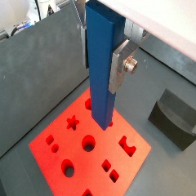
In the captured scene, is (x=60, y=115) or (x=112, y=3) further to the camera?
(x=60, y=115)

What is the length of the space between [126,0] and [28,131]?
16.63 inches

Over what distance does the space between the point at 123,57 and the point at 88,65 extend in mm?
58

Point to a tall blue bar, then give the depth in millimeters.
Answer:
(102,42), 119 millimeters

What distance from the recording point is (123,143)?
36.0cm

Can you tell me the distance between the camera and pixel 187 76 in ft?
1.696

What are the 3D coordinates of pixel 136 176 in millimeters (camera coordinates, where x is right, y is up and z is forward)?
(105, -160, 348)

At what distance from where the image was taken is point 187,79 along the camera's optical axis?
0.525 metres

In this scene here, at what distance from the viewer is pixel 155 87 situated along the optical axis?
0.502 metres

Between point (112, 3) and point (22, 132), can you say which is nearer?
point (112, 3)

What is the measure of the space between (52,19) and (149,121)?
1.340 feet

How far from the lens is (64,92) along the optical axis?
459mm

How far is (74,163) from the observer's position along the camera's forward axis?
12.26 inches

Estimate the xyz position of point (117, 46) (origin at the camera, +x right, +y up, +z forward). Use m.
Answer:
(0.018, 0.035, 0.119)

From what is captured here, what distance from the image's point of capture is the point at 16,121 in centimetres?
37.5

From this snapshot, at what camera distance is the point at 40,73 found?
1.343 ft

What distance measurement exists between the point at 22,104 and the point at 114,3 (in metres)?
0.393

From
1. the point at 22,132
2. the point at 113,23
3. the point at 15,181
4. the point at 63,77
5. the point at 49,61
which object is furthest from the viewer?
the point at 63,77
